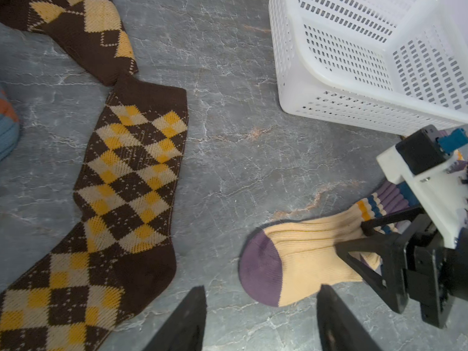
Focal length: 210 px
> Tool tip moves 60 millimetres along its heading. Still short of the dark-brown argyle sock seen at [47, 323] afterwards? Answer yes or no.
no
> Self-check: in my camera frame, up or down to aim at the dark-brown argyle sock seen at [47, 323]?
down
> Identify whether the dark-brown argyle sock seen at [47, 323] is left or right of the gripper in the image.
left
